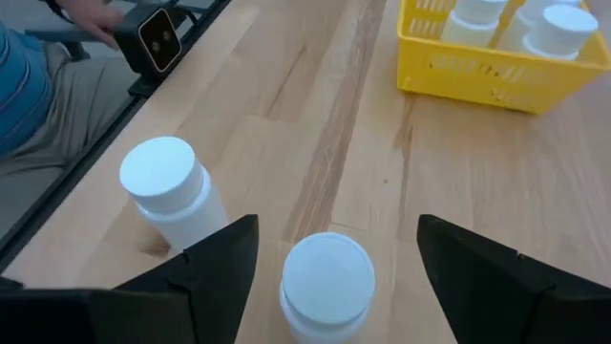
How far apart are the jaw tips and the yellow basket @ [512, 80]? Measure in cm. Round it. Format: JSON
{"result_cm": 22}

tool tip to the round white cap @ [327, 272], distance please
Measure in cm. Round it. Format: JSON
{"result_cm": 2}

